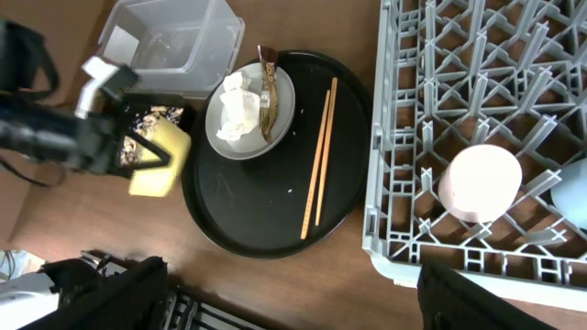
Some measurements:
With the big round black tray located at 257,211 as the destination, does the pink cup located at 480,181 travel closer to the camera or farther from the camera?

Farther.

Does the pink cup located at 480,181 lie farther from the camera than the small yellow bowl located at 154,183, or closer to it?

Closer.

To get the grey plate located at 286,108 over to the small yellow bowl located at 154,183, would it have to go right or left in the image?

Left.

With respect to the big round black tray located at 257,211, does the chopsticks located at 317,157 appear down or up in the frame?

Up.

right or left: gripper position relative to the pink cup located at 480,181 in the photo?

Left.

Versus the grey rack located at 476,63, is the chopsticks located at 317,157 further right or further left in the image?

Left.

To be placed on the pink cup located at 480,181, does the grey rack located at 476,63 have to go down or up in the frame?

Down.

